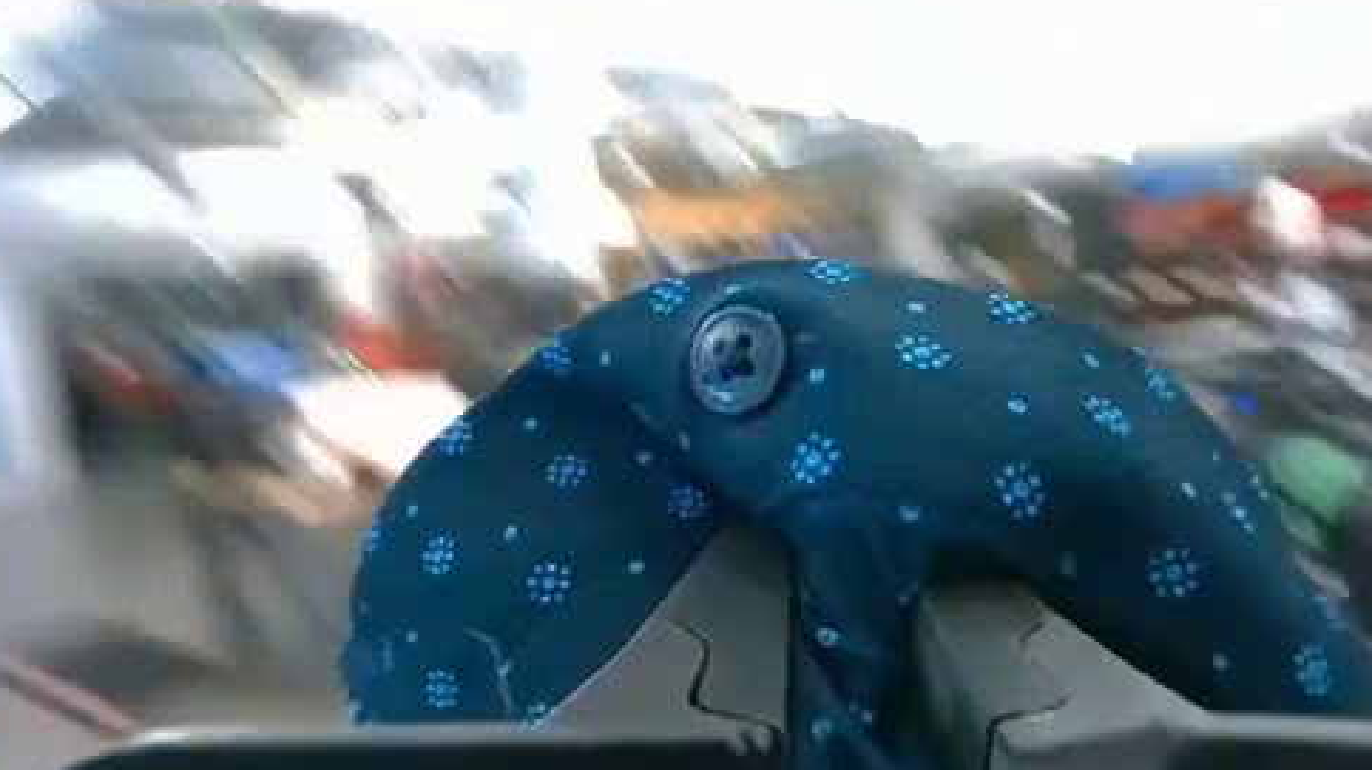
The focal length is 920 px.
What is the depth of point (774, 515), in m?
0.092
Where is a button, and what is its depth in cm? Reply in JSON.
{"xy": [737, 359], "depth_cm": 10.1}
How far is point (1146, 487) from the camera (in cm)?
9.1
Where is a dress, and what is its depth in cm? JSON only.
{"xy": [853, 592], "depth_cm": 8.6}
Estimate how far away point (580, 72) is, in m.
3.665
